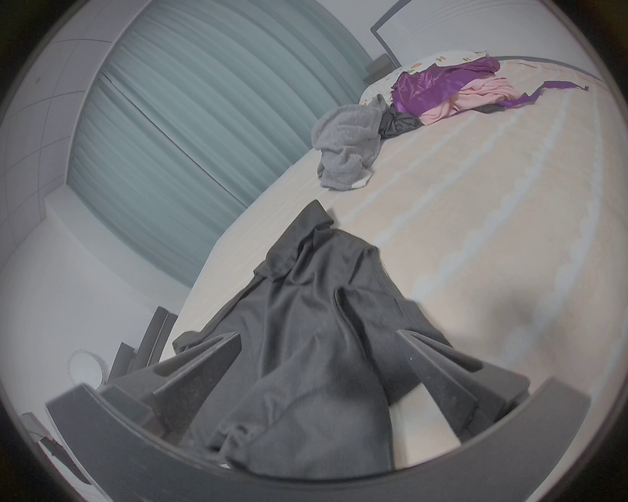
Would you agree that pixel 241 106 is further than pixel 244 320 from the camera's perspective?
Yes

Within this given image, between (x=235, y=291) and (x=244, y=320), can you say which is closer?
(x=244, y=320)

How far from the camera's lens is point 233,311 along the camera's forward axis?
0.30 m

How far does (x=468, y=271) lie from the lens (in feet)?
0.32

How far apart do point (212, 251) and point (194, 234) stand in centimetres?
69.6

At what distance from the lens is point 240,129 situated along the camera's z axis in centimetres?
111.7

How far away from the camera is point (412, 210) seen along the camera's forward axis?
0.17 meters

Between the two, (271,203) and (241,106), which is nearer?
(271,203)

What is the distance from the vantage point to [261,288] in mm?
279

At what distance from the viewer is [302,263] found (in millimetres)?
228

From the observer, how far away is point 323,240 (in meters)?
0.23

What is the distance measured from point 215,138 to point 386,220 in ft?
5.17

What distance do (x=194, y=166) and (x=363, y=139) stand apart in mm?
1577

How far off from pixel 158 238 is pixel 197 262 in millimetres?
576

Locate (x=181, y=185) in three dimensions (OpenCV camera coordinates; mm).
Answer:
(-1255, -627, 1291)

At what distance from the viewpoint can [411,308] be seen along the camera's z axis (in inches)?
4.44

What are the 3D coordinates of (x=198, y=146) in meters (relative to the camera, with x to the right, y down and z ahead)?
(-0.982, -0.892, 1.126)

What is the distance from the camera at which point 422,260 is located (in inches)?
5.13

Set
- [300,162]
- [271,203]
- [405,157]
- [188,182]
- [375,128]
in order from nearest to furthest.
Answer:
[405,157] < [375,128] < [271,203] < [300,162] < [188,182]

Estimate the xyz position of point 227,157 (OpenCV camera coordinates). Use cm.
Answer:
(-73.6, -79.7, 123.6)

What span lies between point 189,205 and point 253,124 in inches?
38.95

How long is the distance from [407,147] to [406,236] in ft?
0.70

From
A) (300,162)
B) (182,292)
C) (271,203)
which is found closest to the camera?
(271,203)
